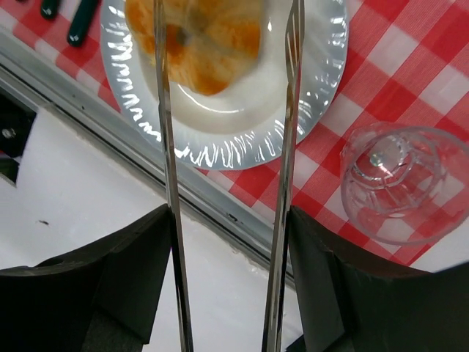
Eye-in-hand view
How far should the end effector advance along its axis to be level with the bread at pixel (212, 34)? 13.7cm
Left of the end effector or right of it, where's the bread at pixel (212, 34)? left
